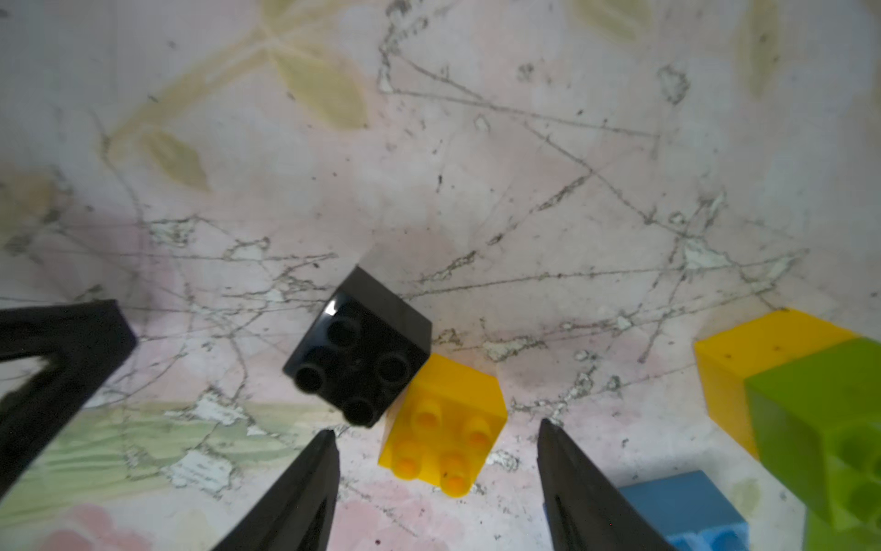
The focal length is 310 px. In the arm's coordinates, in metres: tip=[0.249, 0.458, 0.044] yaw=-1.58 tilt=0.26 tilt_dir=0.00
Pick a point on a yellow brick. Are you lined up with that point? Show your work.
Yellow brick: at (451, 418)
Where the gripper would land: (438, 448)
Error right in the image ≈ 0.004 m
Error up in the image ≈ 0.011 m
Image right, in the arm's axes = (cos(yaw), sin(yaw)) = (cos(-1.58), sin(-1.58)) = (-0.009, -1.000)
Image up, in the arm's axes = (-sin(yaw), cos(yaw)) = (1.000, -0.009)
Move = error right × image right + error up × image up = 0.004 × (-0.009, -1.000) + 0.011 × (1.000, -0.009) = (0.011, -0.004) m
Goal = tip + move = (0.249, 0.458) + (0.011, -0.004) = (0.260, 0.454) m
Length of the move = √(0.011² + (-0.004)²) = 0.012 m
Lined up (within 0.02 m)? 0.012 < 0.02, so yes
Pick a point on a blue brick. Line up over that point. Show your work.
Blue brick: at (680, 503)
Where the gripper would land: (438, 448)
Error right in the image ≈ 0.088 m
Error up in the image ≈ -0.031 m
Image right, in the arm's axes = (cos(yaw), sin(yaw)) = (cos(-1.58), sin(-1.58)) = (-0.009, -1.000)
Image up, in the arm's axes = (-sin(yaw), cos(yaw)) = (1.000, -0.009)
Move = error right × image right + error up × image up = 0.088 × (-0.009, -1.000) + (-0.031) × (1.000, -0.009) = (-0.032, -0.088) m
Goal = tip + move = (0.249, 0.458) + (-0.032, -0.088) = (0.217, 0.370) m
Length of the move = √((-0.032)² + (-0.088)²) = 0.094 m
Lined up before moving (within 0.02 m)? 0.094 ≥ 0.02, so no
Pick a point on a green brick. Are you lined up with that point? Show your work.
Green brick: at (800, 421)
Where the gripper would land: (438, 448)
Error right in the image ≈ 0.088 m
Error up in the image ≈ 0.021 m
Image right, in the arm's axes = (cos(yaw), sin(yaw)) = (cos(-1.58), sin(-1.58)) = (-0.009, -1.000)
Image up, in the arm's axes = (-sin(yaw), cos(yaw)) = (1.000, -0.009)
Move = error right × image right + error up × image up = 0.088 × (-0.009, -1.000) + 0.021 × (1.000, -0.009) = (0.020, -0.088) m
Goal = tip + move = (0.249, 0.458) + (0.020, -0.088) = (0.269, 0.370) m
Length of the move = √(0.020² + (-0.088)²) = 0.090 m
Lined up (within 0.02 m)? 0.090 ≥ 0.02, so no
